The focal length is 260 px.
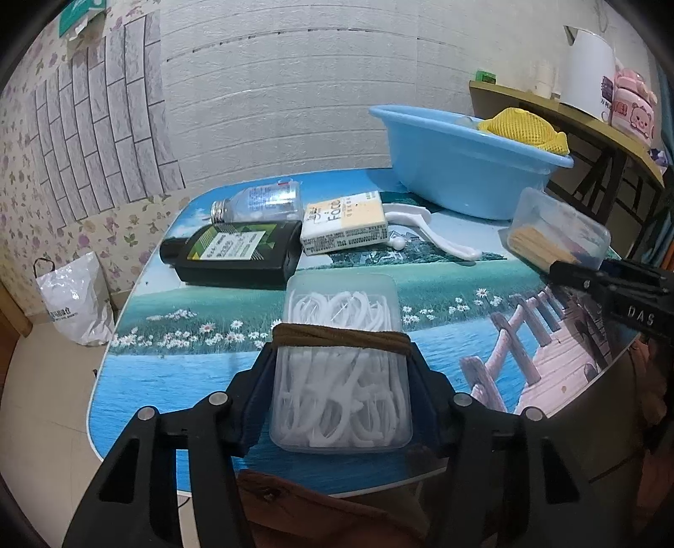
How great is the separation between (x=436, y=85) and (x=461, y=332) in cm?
77.7

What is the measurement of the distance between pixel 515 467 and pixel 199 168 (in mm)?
817

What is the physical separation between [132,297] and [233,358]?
12.4cm

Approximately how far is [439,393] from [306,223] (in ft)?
0.503

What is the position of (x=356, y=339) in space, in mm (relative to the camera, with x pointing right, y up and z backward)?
(7, -22, -97)

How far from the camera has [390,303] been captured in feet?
0.381

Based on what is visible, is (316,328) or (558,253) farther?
(558,253)

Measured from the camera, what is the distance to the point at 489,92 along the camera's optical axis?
0.575m

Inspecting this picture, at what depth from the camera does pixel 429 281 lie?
0.565ft

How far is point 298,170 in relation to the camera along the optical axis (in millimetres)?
695

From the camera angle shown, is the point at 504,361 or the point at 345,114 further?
the point at 345,114

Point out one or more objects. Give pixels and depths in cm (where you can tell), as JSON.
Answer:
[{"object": "white bag", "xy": [76, 307]}, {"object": "clear bottle", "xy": [261, 202]}, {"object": "black bottle", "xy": [236, 252], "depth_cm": 16.4}, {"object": "basin", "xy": [463, 160], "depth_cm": 18.8}, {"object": "side table", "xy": [590, 122]}]

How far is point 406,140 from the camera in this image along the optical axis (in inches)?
8.45

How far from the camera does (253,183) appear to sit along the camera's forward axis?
0.326m

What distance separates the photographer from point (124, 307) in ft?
0.519

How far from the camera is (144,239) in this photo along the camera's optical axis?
0.709 m

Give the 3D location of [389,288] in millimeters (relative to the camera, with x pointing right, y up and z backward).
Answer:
(24, -3, -122)

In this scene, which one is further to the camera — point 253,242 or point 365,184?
point 365,184
